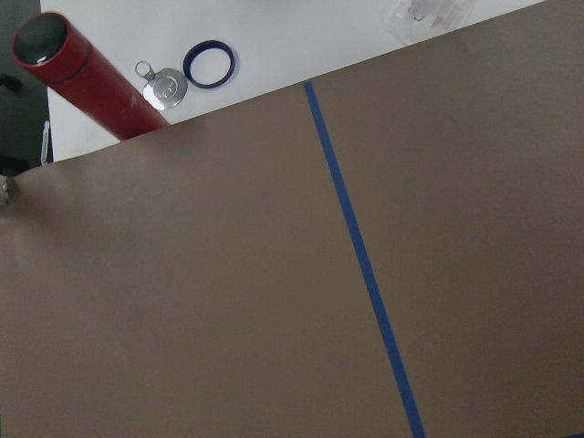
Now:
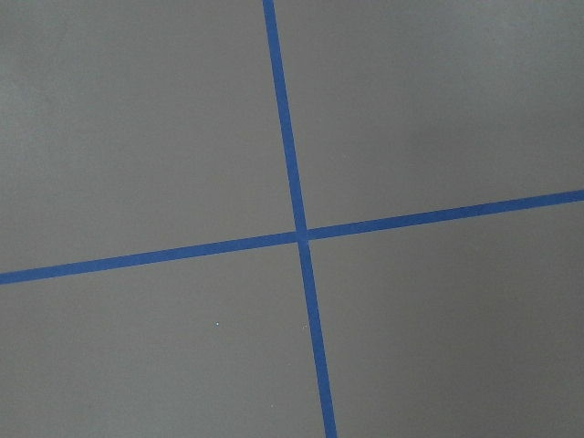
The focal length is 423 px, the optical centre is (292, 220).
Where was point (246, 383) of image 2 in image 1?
out of view
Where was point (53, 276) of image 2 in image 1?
out of view
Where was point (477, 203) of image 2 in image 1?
out of view
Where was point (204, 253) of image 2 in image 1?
out of view
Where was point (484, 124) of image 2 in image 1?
out of view
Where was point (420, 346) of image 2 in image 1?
out of view
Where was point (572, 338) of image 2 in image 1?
out of view
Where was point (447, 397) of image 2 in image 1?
out of view
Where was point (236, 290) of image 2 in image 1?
out of view
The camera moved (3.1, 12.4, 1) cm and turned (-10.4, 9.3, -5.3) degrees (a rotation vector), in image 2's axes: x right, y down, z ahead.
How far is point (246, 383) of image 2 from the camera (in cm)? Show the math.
In image 1: out of view, so can't triangulate
Depth by eye ≈ 38.0 cm
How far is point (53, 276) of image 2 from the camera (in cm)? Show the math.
In image 1: out of view, so can't triangulate
Depth by eye ≈ 38.7 cm
